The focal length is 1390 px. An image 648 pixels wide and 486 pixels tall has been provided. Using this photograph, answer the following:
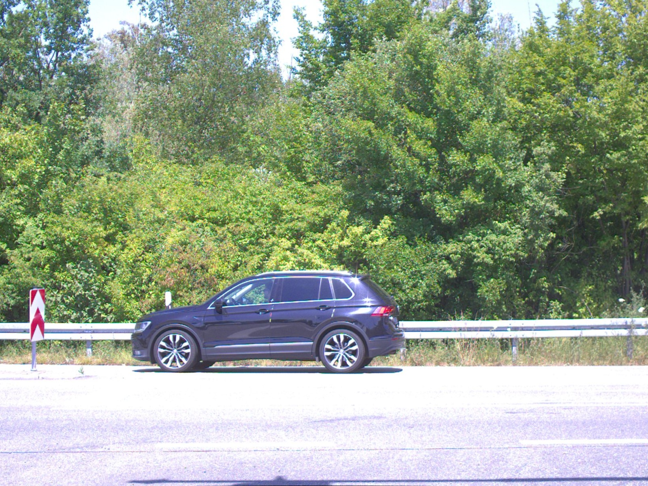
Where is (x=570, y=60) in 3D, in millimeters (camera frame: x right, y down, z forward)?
(4847, -3565, 27281)

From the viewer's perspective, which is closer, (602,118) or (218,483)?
(218,483)

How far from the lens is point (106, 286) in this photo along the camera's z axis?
27.8 m

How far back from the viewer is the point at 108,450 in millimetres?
10924

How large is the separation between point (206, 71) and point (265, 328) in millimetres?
16859

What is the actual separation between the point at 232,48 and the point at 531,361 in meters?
14.9

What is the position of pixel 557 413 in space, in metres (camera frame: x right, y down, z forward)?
(2.35, 1.71, 14.00)

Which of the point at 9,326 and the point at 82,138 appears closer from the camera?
the point at 9,326

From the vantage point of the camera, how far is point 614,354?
80.6ft

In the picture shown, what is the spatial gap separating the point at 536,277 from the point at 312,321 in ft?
26.7

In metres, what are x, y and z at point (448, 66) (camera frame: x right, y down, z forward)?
(2.40, -3.37, 26.66)

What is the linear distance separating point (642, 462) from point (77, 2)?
24.7 m

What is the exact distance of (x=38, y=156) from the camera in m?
30.6

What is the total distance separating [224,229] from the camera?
98.9 feet

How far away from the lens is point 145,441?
37.8ft

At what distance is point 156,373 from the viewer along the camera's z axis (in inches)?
841

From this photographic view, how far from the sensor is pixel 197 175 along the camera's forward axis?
118 feet

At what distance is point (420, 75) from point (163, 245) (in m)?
6.53

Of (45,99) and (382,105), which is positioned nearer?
(382,105)

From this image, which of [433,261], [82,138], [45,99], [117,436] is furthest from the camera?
[45,99]

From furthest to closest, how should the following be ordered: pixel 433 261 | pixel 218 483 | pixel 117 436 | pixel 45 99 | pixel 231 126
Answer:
pixel 231 126, pixel 45 99, pixel 433 261, pixel 117 436, pixel 218 483

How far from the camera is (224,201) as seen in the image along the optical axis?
30993 millimetres

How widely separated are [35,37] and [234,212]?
8961 mm
